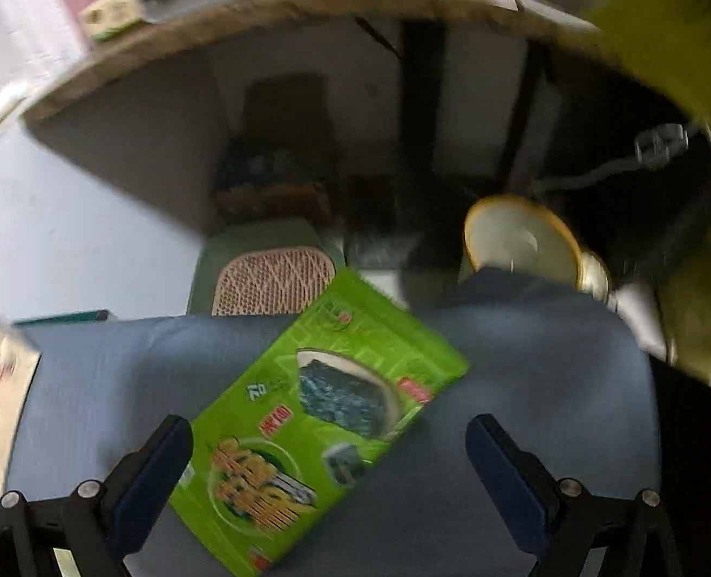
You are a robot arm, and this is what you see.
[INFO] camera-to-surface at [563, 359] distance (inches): 6.5
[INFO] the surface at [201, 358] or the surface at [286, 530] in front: surface at [286, 530]
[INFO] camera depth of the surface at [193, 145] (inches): 29.2
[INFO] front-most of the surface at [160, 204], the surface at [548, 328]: surface at [548, 328]
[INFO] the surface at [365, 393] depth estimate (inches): 6.2
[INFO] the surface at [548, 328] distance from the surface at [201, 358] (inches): 8.2
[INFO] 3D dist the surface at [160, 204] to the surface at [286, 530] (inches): 27.3
